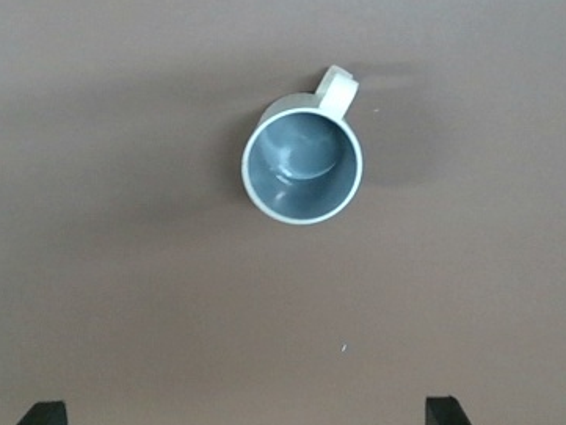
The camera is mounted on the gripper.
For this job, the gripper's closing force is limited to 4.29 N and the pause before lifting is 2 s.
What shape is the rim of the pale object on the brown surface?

The rim is round.

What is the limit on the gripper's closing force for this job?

The closing force is limited to 4.29 N.

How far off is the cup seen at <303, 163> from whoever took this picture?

51 cm

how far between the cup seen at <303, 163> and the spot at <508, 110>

18 cm

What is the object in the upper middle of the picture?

A white mug

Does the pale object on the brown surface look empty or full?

It looks empty.

